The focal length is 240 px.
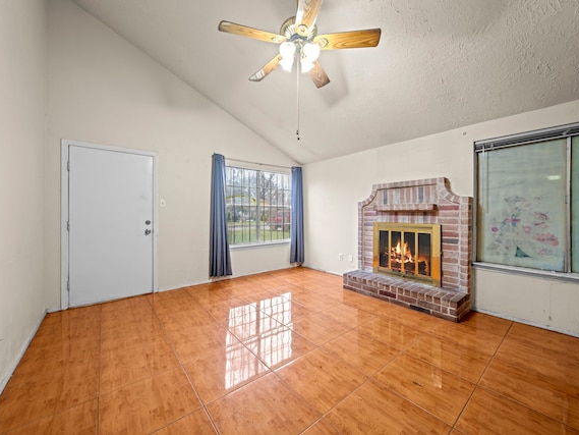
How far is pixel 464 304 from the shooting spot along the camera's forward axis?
8.53 ft

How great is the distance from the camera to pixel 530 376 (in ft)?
5.47

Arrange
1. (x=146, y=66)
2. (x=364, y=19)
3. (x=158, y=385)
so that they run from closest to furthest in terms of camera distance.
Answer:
(x=158, y=385) → (x=364, y=19) → (x=146, y=66)

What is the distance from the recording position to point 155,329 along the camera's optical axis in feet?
7.70

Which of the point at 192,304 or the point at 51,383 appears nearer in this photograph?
the point at 51,383

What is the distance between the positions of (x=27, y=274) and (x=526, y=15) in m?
4.45

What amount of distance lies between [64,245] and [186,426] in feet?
8.82

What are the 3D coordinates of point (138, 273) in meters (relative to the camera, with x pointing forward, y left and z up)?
(3.26, 2.03, -0.75)

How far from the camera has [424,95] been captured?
2.58m

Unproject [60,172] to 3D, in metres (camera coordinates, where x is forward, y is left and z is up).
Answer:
(2.78, 2.64, 0.52)

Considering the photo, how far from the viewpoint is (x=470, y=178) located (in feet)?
9.18

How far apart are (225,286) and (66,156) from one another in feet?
8.35

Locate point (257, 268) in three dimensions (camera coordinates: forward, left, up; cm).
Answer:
(446, 58, -94)

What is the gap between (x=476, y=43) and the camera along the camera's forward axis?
1.98 m

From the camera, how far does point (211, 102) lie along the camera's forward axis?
12.7ft

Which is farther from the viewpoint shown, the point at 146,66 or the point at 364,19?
the point at 146,66

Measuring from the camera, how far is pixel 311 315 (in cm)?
265

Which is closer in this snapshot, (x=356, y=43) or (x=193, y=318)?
(x=356, y=43)

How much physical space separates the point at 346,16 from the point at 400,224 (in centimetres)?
247

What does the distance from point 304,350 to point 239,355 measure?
1.72 ft

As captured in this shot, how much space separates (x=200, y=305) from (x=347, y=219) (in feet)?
8.56

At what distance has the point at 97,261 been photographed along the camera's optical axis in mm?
2986

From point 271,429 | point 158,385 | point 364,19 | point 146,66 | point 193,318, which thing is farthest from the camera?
point 146,66
